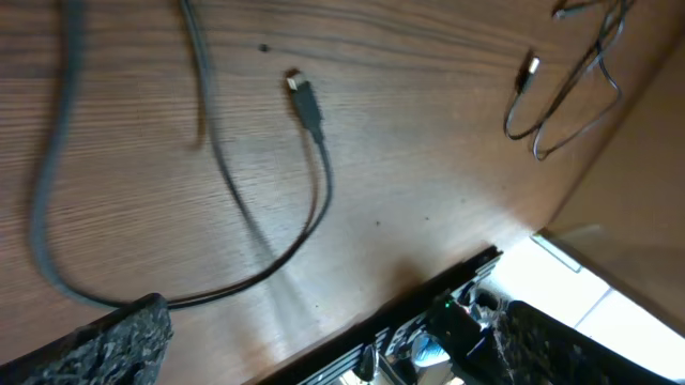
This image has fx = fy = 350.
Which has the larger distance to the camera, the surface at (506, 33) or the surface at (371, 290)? the surface at (371, 290)
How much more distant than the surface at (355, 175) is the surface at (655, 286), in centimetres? 47.5 cm
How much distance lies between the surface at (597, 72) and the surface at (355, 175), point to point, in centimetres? 41.3 cm
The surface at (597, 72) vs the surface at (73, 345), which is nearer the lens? the surface at (73, 345)
